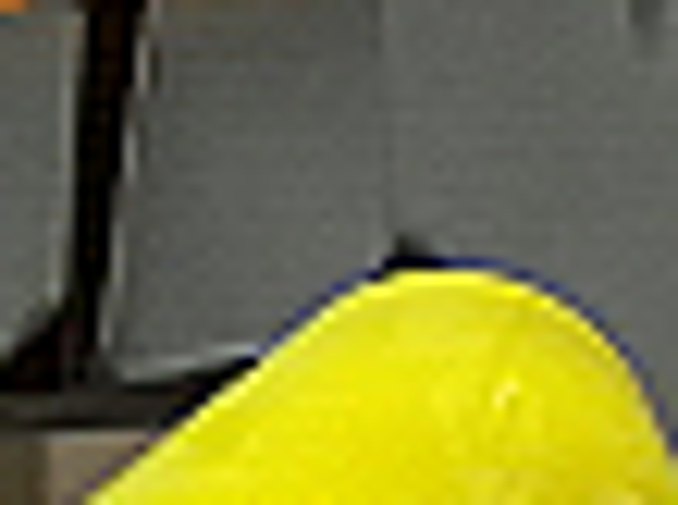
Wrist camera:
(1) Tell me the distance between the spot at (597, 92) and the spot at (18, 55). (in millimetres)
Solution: 363 millimetres.
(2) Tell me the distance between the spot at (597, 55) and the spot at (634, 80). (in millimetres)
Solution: 22 millimetres.
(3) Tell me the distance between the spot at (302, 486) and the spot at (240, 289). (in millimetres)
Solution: 494 millimetres.
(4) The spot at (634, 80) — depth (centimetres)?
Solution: 47.2 centimetres.
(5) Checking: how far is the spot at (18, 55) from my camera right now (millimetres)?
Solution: 679 millimetres.
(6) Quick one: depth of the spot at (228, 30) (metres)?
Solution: 0.661 metres.
